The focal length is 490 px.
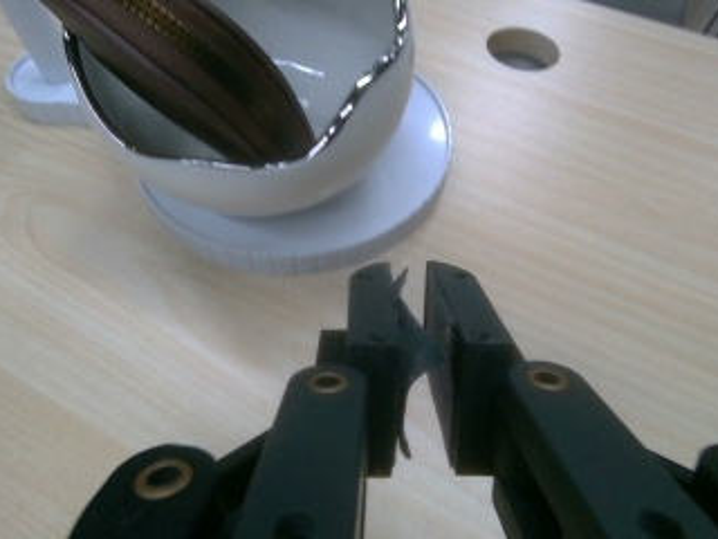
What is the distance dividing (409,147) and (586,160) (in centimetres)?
10.4

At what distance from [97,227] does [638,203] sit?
0.277 m

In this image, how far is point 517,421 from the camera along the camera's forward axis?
66mm

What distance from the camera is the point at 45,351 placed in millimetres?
204

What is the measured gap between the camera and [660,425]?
193 millimetres

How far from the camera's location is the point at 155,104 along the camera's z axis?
0.159 metres

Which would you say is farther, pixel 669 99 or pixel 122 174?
pixel 669 99

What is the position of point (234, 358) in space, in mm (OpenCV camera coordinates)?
(-52, 37, 205)

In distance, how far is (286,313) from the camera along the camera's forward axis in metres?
0.217

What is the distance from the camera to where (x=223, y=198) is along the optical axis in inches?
7.25

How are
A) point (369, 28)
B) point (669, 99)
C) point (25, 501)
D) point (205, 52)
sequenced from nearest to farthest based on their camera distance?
point (205, 52), point (25, 501), point (369, 28), point (669, 99)

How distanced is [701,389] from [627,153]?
13.9 cm

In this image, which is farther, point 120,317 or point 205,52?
point 120,317

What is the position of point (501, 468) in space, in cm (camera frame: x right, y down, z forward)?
(2.2, 3.1, 7.5)

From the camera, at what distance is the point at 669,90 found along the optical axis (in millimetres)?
310

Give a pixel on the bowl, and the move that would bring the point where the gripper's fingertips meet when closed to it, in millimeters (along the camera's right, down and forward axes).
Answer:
[259, 178], offset (-45, -39, 60)

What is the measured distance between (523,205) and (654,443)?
12.4 centimetres

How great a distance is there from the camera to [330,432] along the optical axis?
0.199 ft
